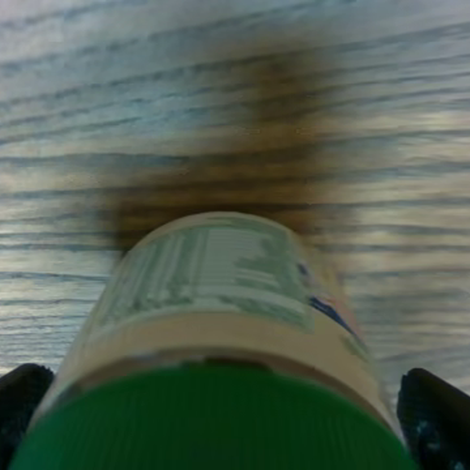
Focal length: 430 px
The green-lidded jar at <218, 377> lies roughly 4.1 cm from the fingertips.
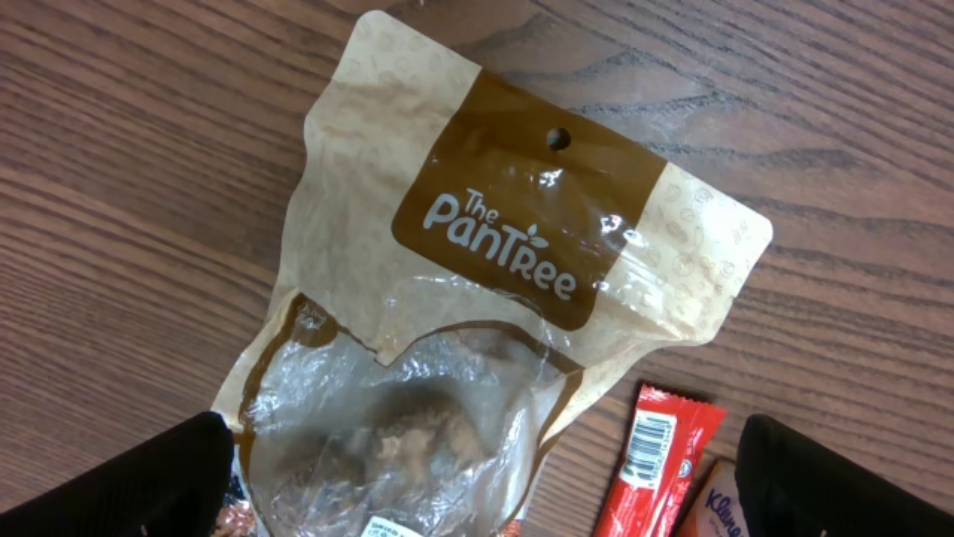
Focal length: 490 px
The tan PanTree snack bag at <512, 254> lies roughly 7.1 cm from the fingertips.
